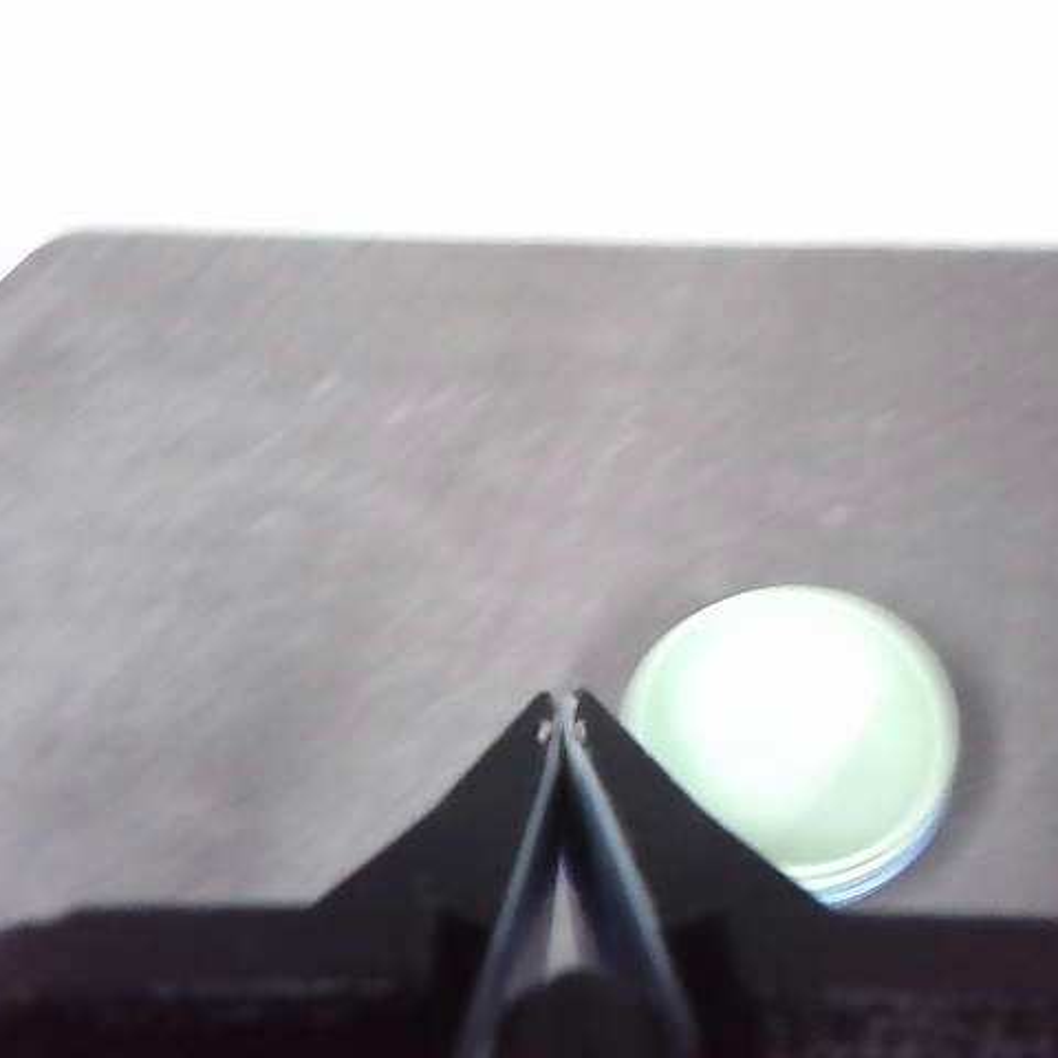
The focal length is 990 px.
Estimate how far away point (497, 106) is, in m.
0.768
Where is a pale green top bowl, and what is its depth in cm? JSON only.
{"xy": [794, 704], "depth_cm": 49.0}
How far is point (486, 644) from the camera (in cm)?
58.5
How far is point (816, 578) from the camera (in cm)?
57.2
